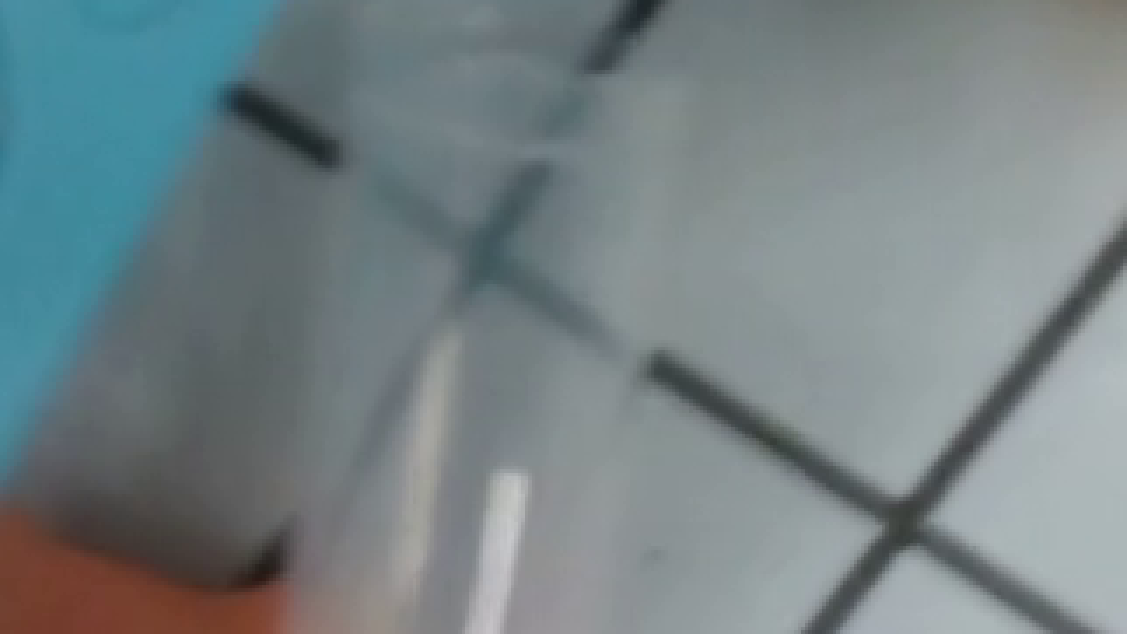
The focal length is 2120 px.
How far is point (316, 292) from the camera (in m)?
0.164
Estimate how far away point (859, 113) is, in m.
0.156
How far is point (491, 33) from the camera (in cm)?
15.7
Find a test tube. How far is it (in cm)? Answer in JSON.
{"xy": [505, 173], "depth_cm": 16.0}
